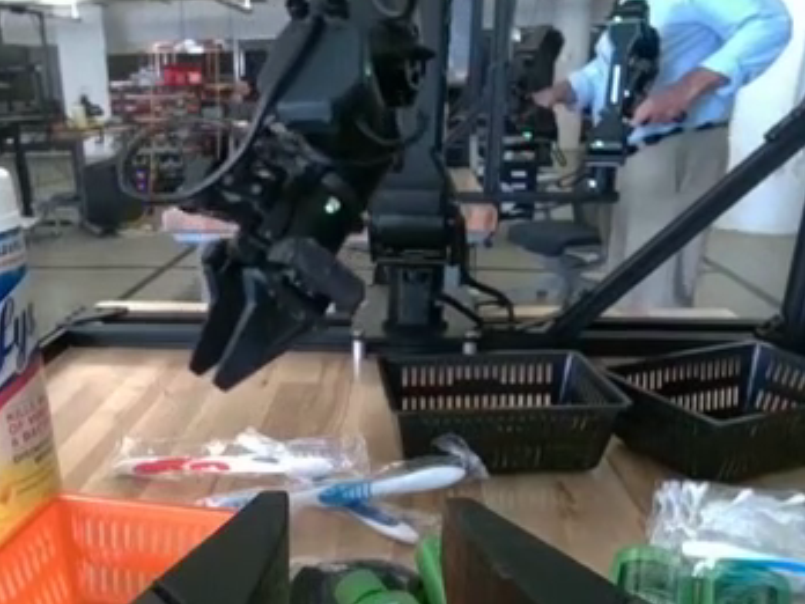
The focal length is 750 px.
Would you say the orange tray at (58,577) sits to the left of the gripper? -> Yes
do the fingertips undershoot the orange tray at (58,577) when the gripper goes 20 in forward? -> No
